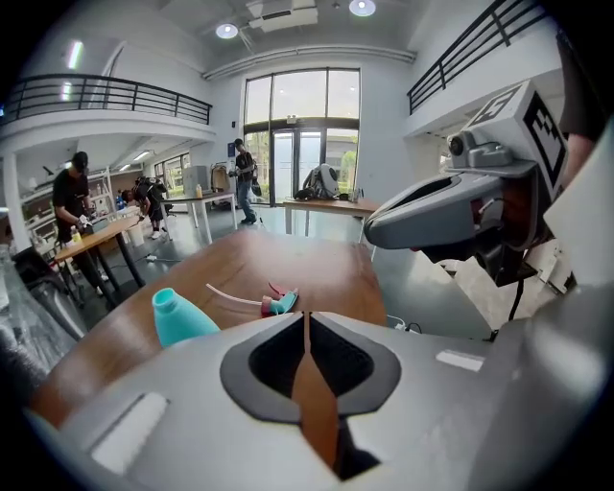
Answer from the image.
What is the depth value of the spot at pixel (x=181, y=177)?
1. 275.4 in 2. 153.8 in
2. 153.8 in
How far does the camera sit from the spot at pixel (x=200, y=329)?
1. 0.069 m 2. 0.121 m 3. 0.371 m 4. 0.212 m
2. 0.121 m
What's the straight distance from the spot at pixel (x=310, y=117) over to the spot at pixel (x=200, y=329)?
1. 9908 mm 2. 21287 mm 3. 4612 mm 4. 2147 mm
3. 4612 mm
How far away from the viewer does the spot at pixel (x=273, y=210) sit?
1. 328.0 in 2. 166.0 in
2. 166.0 in
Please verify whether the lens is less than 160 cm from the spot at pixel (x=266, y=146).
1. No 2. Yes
1. No
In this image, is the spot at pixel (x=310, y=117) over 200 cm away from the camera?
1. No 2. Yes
2. Yes
